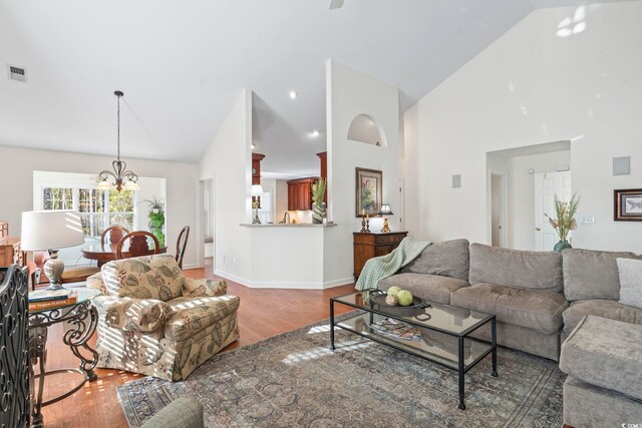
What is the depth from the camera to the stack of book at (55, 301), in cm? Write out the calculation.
Edges: (28, 302), (77, 296)
Physical size across the line of sight ≈ 29.7 cm
Apparent size = √((77 - 28)² + (302 - 296)²) = 49 px
Focal length ≈ 320 px
Depth = focal length · physical size / apparent size = 320 · 29.7 / 49 = 194.0 cm
